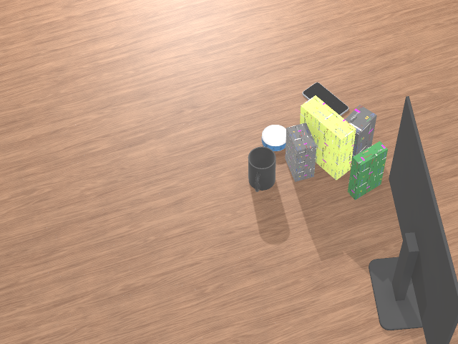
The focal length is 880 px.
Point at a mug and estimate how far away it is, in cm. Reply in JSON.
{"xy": [262, 161], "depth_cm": 269.4}
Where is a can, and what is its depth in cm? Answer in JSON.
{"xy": [274, 137], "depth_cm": 275.1}
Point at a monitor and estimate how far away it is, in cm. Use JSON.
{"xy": [416, 249], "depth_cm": 222.9}
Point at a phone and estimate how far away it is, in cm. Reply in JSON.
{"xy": [325, 97], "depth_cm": 287.3}
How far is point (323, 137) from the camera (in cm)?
260.5
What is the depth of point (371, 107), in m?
2.854
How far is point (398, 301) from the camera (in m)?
2.445
